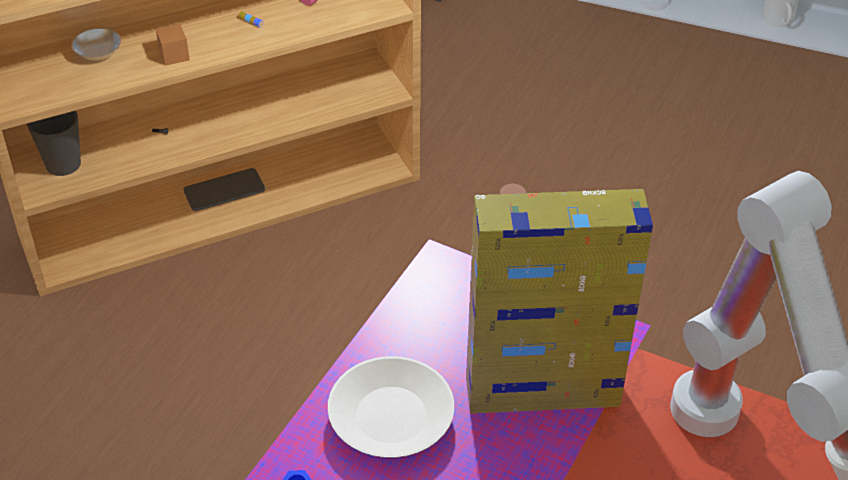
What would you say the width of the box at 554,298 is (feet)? about 0.6 feet
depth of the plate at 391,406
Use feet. about 5.2 feet
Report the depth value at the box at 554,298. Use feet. about 4.8 feet
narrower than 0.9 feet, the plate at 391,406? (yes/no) yes
